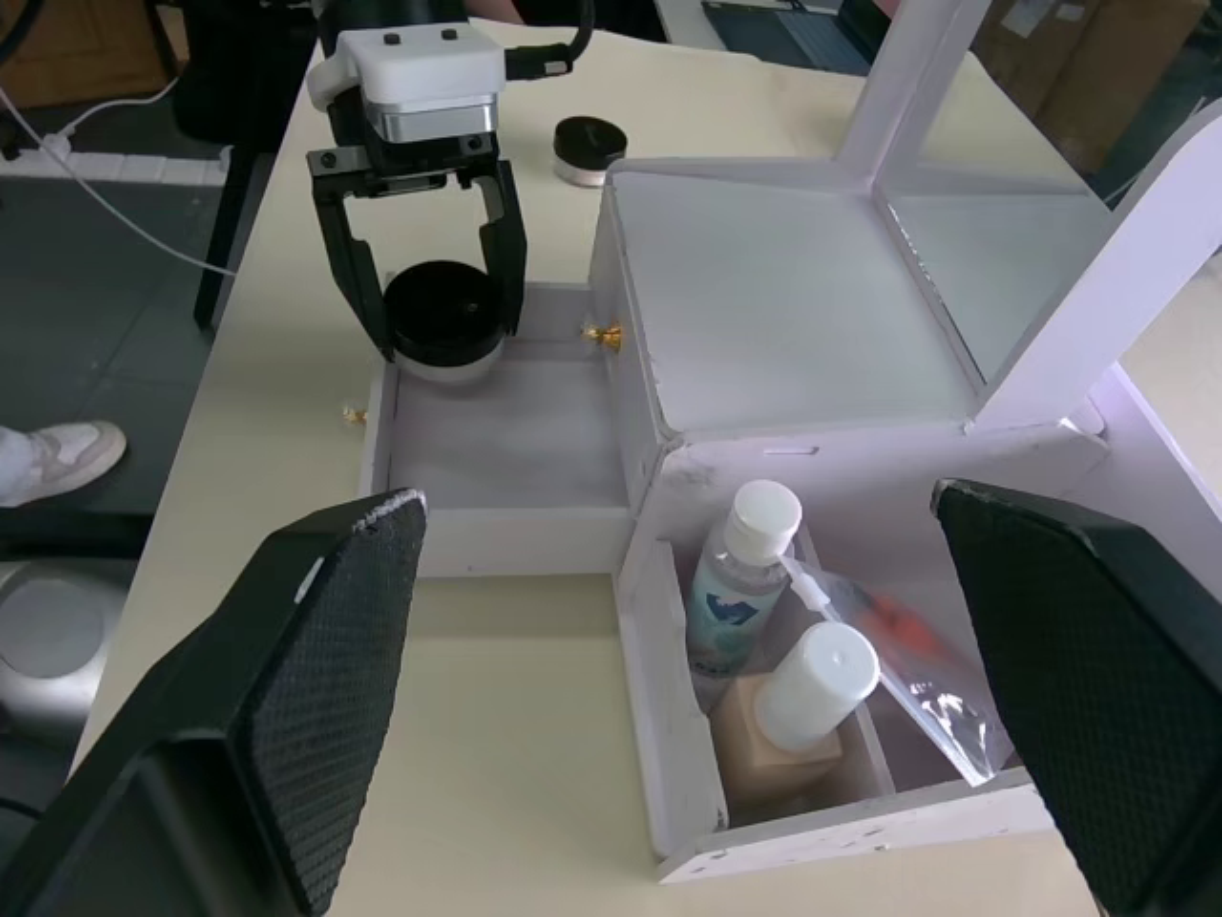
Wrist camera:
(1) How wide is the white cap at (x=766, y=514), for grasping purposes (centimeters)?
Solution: 2.1 cm.
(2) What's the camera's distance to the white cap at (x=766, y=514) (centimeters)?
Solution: 24.2 cm.
